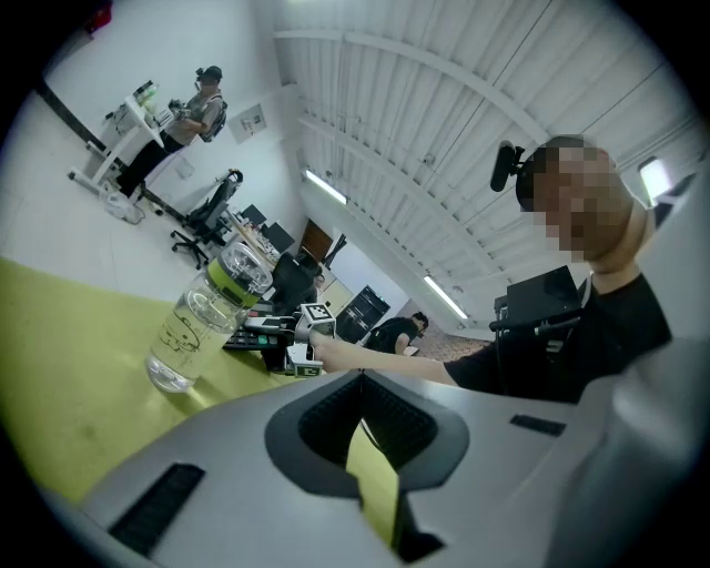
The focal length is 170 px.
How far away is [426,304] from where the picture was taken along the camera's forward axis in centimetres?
378.7

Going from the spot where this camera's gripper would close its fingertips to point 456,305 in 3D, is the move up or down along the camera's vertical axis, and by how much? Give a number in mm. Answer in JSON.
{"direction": "down", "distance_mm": 313}

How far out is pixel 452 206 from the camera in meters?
1.881

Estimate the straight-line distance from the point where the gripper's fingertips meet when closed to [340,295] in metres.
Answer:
5.375

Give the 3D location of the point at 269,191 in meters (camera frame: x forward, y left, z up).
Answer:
(3.107, 1.956, 2.051)

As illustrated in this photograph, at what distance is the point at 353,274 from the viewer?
5.248m

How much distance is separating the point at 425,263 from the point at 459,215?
1397 mm

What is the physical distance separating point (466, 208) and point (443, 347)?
310.8 cm

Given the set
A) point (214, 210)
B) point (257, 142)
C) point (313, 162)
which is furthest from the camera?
point (313, 162)

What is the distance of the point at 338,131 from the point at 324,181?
0.933 m

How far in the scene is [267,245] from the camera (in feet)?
8.250

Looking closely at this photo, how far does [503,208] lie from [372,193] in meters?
2.100

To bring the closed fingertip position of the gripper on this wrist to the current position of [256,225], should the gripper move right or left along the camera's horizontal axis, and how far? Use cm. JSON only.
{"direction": "left", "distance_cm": 174.2}

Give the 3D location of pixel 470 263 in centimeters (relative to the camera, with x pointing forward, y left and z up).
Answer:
(231.5, -173.9, 34.3)

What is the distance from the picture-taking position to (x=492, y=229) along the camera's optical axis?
65.36 inches

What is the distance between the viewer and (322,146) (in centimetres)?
258.4

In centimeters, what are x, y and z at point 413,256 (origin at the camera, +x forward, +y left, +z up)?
(336.5, -112.7, 59.7)

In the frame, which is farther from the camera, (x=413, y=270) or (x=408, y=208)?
(x=413, y=270)

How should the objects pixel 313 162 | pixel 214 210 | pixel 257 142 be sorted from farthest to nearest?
1. pixel 313 162
2. pixel 257 142
3. pixel 214 210

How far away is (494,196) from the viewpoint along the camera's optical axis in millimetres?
1369

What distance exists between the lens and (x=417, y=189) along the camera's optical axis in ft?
6.552

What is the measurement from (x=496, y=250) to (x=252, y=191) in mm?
4239

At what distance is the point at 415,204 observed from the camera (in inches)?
90.54

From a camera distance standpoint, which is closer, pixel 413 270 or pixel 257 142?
pixel 257 142

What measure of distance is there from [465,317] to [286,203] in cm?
484.0

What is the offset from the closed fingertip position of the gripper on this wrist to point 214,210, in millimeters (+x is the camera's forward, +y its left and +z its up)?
(1328, 1623, 898)
